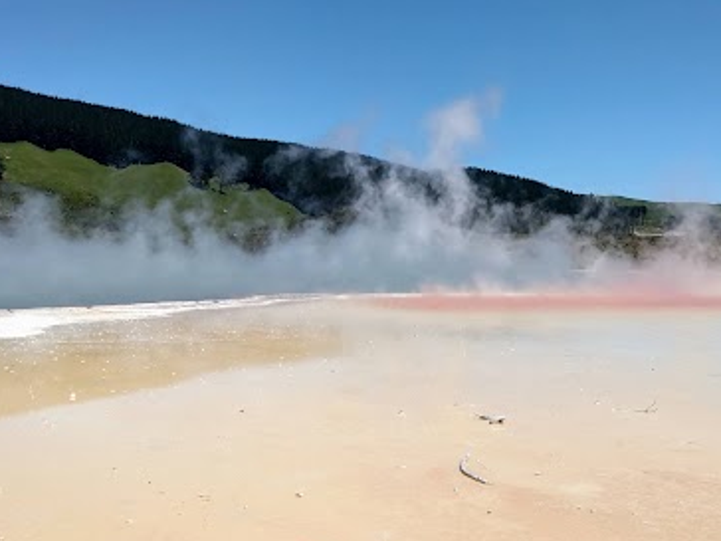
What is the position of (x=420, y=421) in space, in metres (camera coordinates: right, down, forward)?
(0.97, 2.39, 12.10)

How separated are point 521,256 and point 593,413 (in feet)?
223

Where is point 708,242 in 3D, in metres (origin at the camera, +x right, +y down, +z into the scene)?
(35.16, -2.76, 75.16)

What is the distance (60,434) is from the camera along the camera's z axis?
37.3ft

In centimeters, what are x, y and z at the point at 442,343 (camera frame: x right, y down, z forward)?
(244, 217, 2235)

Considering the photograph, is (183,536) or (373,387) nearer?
(183,536)

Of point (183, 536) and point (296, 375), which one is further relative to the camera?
point (296, 375)

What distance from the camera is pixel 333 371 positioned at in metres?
17.2

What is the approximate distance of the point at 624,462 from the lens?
31.8 ft

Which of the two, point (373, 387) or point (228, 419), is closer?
point (228, 419)

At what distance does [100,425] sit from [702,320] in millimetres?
24433

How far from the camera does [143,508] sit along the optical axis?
8.18 meters

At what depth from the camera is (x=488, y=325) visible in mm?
27524

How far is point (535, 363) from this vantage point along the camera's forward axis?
18115 mm

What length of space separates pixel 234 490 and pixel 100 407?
218 inches

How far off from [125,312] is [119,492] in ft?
85.1

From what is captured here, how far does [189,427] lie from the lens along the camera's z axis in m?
11.8

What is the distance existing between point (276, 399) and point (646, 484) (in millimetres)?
7112

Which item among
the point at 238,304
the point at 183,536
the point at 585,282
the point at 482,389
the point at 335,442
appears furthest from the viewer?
the point at 585,282

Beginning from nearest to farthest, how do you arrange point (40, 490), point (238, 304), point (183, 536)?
point (183, 536)
point (40, 490)
point (238, 304)

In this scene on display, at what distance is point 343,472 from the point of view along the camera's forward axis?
9.38 m

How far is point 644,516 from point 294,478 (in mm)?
3968

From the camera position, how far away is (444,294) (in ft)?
154
